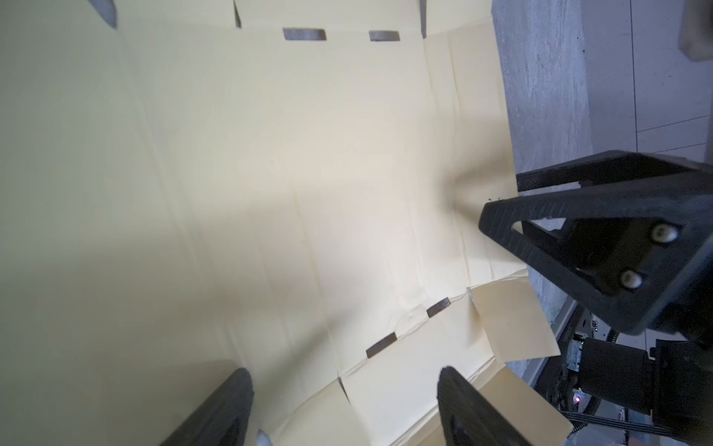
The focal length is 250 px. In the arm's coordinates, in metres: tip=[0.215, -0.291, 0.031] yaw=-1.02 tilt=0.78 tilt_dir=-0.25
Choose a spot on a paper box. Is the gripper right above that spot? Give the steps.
Paper box: at (248, 183)
Spot straight below the gripper: (312, 359)
Gap right in the picture ≈ -0.028 m
Gap up in the picture ≈ 0.070 m
Picture right, in the arm's axes = (cos(yaw), sin(yaw)) = (cos(-1.02), sin(-1.02)) = (0.523, -0.852)
Picture up, in the arm's axes = (-sin(yaw), cos(yaw)) = (0.852, 0.523)
Move = gap right × picture right + gap up × picture up = -0.028 × (0.523, -0.852) + 0.070 × (0.852, 0.523) = (0.045, 0.060) m
Target = tip + move = (0.215, -0.291) + (0.045, 0.060) = (0.260, -0.231) m
Distance to move = √(0.045² + 0.060²) = 0.075 m
Lined up (within 0.02 m)? 0.075 ≥ 0.02, so no
